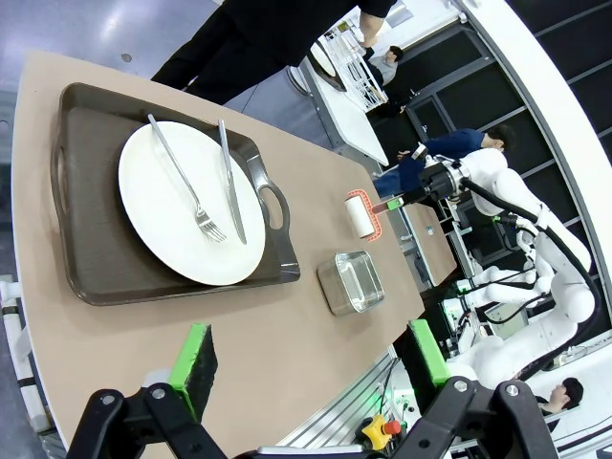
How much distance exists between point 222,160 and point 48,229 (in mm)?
315

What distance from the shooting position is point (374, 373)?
3.320 ft

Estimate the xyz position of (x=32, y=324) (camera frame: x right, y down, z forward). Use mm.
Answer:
(-248, 81, 239)

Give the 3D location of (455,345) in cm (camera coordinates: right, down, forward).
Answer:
(92.3, 67.8, 192.1)

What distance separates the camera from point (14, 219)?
0.257 metres

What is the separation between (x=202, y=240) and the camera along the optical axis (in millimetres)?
451

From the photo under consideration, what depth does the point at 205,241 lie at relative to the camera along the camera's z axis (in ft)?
1.490

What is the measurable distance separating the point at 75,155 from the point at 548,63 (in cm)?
478.9

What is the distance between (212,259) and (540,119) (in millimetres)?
4433

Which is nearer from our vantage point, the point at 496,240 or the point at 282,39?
the point at 282,39

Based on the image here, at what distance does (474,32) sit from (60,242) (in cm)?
505.1

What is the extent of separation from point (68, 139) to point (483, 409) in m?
0.453

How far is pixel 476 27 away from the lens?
3.599m

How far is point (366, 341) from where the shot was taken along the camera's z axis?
73.7cm

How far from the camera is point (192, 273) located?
15.76 inches

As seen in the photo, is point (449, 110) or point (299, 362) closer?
point (299, 362)

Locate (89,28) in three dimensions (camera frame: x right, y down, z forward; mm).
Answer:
(-1210, -1162, 1428)

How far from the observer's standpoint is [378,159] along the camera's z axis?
1685 mm

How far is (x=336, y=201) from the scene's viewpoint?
928mm

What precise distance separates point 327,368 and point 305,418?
11.4 centimetres

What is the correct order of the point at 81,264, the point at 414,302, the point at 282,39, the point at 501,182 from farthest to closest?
the point at 414,302 → the point at 282,39 → the point at 501,182 → the point at 81,264

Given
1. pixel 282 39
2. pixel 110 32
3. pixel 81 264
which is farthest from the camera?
pixel 110 32
